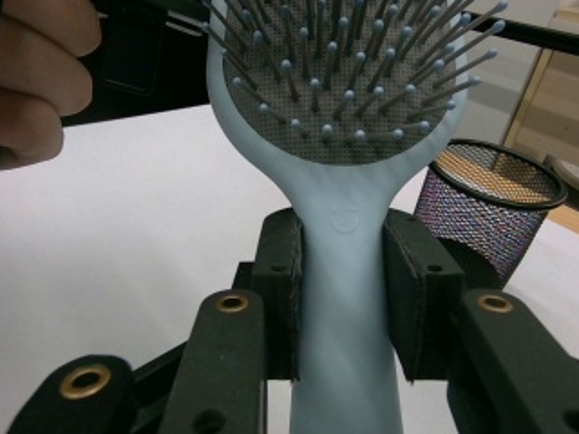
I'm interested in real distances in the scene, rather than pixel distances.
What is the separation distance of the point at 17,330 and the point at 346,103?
0.806 feet

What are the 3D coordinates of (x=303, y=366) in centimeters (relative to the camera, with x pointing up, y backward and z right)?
(-3.4, -8.8, 0.3)

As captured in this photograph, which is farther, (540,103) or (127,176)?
(540,103)

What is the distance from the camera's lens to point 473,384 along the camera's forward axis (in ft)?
0.218

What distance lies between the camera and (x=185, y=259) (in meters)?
0.301

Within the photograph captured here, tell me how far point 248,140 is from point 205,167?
33.2 centimetres

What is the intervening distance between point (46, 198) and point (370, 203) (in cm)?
34.2

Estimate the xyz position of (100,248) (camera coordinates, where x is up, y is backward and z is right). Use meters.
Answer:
(-0.024, -0.302, -0.142)

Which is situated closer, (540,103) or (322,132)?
(322,132)

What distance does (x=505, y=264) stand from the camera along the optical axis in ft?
0.843

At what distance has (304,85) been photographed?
9.4cm

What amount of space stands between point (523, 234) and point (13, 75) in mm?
267

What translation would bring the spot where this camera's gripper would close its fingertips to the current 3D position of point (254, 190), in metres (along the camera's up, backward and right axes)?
(0.032, -0.277, -0.047)

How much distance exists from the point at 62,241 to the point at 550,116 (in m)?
1.464

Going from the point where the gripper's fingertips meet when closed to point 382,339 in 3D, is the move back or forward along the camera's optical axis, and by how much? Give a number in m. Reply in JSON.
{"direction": "back", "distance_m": 0.023}

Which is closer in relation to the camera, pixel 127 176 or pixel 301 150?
pixel 301 150

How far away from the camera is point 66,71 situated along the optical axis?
14.5cm

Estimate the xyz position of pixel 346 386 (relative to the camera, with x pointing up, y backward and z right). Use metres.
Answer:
(-0.036, -0.084, 0.012)

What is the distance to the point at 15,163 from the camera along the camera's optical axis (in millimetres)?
158

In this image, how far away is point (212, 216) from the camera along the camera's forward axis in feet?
1.146

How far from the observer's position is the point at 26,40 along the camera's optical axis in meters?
0.129

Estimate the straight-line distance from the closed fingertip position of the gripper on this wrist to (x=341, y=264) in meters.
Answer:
0.021

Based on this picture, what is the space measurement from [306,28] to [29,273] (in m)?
0.270

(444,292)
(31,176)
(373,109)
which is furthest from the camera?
(31,176)

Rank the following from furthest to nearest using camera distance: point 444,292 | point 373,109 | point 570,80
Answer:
1. point 570,80
2. point 373,109
3. point 444,292

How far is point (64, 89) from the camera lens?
14.7 cm

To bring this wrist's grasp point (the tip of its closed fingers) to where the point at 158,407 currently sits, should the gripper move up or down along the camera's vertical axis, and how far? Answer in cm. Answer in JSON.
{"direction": "down", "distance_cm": 2.4}
